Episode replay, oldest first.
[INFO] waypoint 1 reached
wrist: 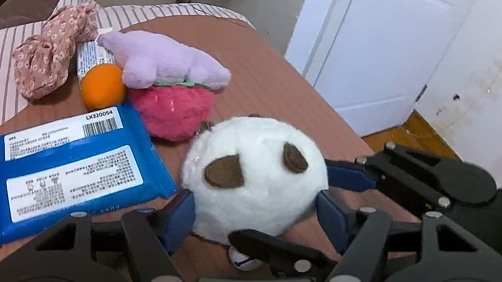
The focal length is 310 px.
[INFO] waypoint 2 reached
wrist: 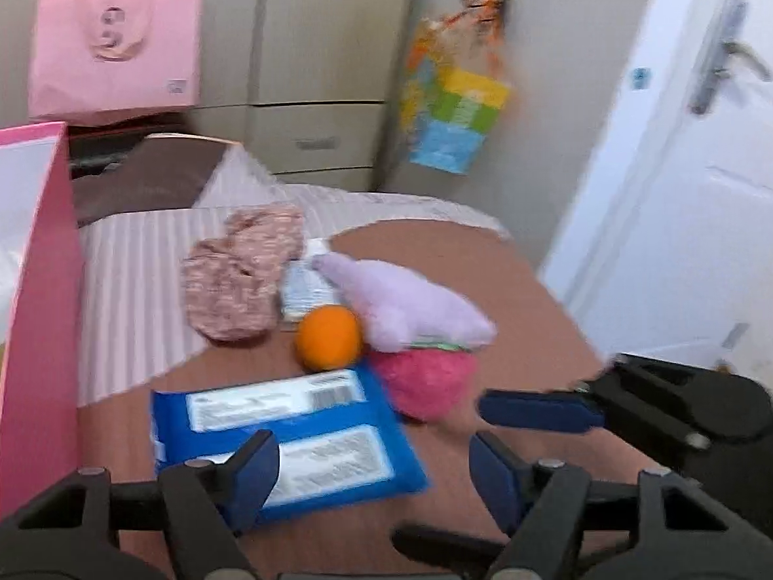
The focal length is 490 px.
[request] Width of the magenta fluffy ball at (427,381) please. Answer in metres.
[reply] Roughly 0.051 m
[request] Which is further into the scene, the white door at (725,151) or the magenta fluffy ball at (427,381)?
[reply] The white door
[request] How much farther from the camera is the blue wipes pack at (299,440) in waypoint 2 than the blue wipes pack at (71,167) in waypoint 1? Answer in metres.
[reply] 0.071 m
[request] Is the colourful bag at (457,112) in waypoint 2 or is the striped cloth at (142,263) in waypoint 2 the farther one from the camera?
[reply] The colourful bag
